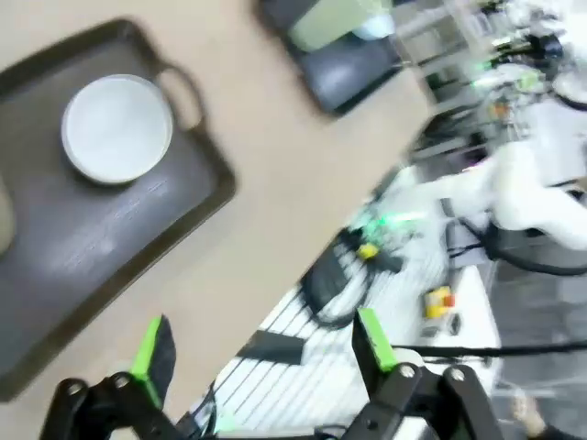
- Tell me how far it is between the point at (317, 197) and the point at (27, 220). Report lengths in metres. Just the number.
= 0.412
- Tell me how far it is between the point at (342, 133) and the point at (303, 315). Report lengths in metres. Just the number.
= 0.364
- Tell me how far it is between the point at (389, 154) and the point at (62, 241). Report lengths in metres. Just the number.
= 0.618
